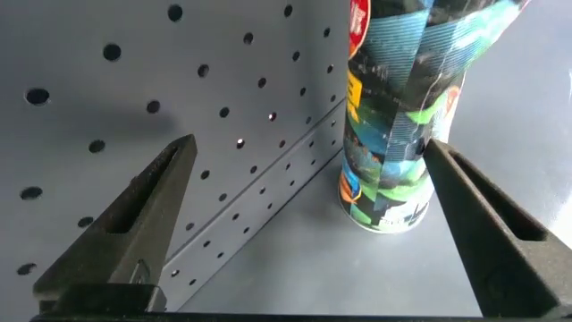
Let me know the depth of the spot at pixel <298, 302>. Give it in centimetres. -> about 19.2 cm
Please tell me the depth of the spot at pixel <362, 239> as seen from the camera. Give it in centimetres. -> about 21.1 cm
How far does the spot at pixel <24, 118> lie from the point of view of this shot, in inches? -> about 3.4 in
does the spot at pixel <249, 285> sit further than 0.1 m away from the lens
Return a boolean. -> true
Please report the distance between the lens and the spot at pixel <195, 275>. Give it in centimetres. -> about 19.4 cm
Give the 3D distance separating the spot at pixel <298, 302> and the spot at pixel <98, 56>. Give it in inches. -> about 6.9 in
